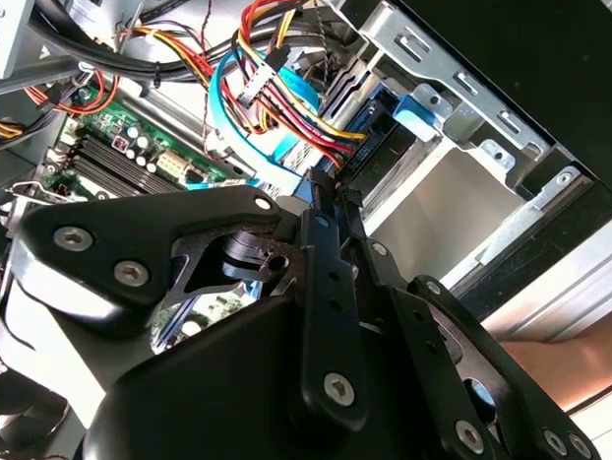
In the depth comparison of the spot at pixel (465, 367) and the disk at (421, 104), the closer one is the spot at pixel (465, 367).
In the depth comparison of the spot at pixel (599, 40) and the spot at pixel (110, 79), the closer one is the spot at pixel (599, 40).
In the depth comparison of the spot at pixel (583, 237) and the spot at pixel (292, 283), the closer one is the spot at pixel (292, 283).
In the depth comparison of the spot at pixel (544, 320) and the spot at pixel (86, 98), the closer one is the spot at pixel (86, 98).
